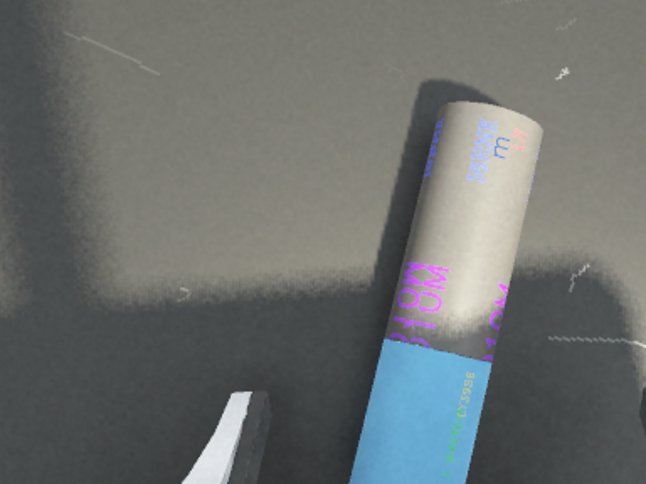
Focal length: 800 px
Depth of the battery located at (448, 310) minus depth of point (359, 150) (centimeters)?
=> -2.1 cm
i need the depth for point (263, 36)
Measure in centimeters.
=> 14.6 cm
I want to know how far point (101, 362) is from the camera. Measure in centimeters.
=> 14.0 cm
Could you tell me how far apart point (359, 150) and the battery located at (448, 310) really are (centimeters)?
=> 3.6 cm
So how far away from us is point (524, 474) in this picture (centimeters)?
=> 13.9 cm
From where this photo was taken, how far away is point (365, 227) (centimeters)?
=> 14.3 cm
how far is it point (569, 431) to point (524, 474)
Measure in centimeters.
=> 1.1 cm
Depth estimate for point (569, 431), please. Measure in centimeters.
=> 14.0 cm
